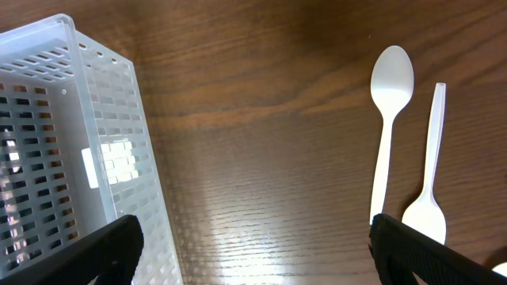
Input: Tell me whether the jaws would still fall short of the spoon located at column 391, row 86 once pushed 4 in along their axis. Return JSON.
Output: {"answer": true}
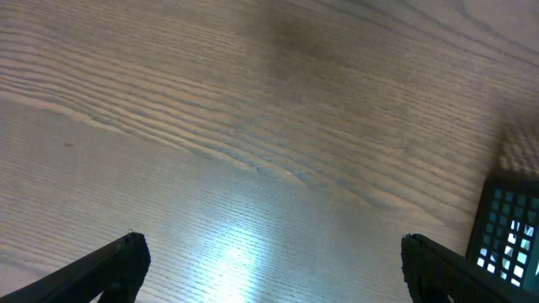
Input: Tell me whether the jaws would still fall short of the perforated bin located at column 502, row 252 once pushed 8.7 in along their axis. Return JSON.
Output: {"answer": false}
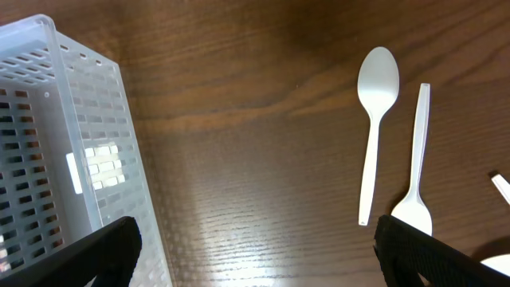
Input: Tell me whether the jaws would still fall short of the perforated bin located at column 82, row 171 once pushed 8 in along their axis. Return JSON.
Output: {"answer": false}
